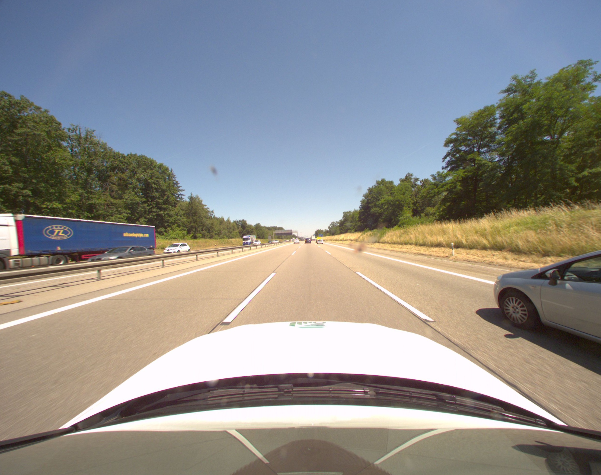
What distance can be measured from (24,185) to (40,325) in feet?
165

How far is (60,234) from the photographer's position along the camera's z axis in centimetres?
1809

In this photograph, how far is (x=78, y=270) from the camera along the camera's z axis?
7.86 m

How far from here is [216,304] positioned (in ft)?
17.3

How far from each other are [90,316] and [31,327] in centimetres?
76

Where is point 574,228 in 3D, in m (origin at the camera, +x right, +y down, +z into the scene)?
(12.88, -0.35, 10.73)

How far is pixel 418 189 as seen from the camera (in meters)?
71.1

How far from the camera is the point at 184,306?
16.7 ft

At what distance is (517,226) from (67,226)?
33220 mm

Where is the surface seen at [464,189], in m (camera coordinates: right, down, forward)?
(23.96, -6.95, 33.69)

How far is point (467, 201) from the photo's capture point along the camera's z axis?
108ft

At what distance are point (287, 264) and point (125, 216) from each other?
5081 centimetres

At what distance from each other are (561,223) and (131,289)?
1922cm

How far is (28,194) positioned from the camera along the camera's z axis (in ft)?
105

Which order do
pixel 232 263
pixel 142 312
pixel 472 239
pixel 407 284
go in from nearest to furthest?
pixel 142 312 < pixel 407 284 < pixel 232 263 < pixel 472 239

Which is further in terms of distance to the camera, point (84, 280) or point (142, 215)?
point (142, 215)

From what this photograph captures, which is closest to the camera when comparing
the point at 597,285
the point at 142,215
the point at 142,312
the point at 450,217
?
the point at 597,285

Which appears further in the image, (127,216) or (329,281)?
(127,216)

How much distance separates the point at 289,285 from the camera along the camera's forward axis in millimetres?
7296

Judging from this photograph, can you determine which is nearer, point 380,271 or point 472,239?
point 380,271

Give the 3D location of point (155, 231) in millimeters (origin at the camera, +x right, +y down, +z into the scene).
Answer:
(-19594, -640, 29459)

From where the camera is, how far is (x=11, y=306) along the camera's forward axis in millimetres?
5267

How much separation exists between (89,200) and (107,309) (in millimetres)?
55566
